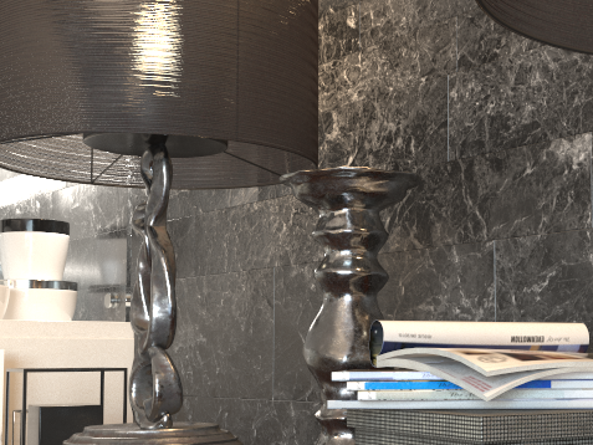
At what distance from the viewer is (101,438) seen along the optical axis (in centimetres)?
192

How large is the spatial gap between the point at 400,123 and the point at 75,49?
573 millimetres

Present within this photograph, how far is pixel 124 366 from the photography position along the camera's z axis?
2865 millimetres

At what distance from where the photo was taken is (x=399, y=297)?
78.0 inches

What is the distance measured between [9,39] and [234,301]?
0.81 m

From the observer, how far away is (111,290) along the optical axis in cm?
296

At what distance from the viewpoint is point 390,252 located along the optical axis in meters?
2.01

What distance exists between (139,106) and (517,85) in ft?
1.98

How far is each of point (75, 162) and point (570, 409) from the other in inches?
55.4

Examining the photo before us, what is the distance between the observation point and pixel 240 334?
2.45 metres

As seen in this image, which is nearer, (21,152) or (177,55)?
(177,55)

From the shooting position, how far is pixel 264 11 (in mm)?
1908

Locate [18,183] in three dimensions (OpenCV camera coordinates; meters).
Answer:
(-0.85, -0.12, 3.59)

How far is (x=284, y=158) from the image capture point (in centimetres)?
229

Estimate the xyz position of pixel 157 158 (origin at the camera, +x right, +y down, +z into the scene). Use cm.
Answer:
(-25, -11, 206)

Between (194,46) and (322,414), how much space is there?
652 millimetres

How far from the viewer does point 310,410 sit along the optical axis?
7.21 feet

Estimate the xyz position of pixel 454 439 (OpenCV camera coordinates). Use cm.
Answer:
(16, 23, 113)

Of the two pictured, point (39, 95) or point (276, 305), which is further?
point (276, 305)

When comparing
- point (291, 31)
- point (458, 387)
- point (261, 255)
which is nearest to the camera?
point (458, 387)

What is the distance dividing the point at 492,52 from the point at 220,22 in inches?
17.8

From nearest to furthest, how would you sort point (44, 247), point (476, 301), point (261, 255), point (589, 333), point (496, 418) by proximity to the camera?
point (496, 418) → point (589, 333) → point (476, 301) → point (261, 255) → point (44, 247)

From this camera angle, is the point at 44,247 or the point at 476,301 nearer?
the point at 476,301
